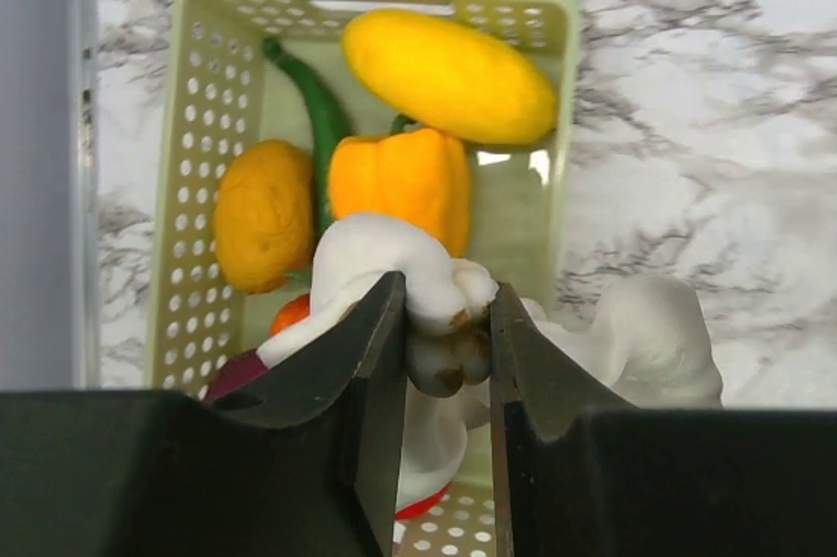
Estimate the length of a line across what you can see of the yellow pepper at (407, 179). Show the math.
Physical size ≈ 7.8 cm
Endpoints: (333, 155), (470, 200)
Apparent size = √((470 - 333)² + (200 - 155)²) = 144 px
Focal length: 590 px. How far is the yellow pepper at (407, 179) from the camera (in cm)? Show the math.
Depth = focal length × physical size / apparent size = 590 × 7.8 / 144 = 32.0 cm
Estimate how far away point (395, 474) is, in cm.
12.2
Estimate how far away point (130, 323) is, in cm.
40.6
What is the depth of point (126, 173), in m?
0.40
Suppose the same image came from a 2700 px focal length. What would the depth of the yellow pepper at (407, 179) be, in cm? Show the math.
Depth = focal length × physical size / apparent size = 2700 × 7.8 / 144 = 146.2 cm
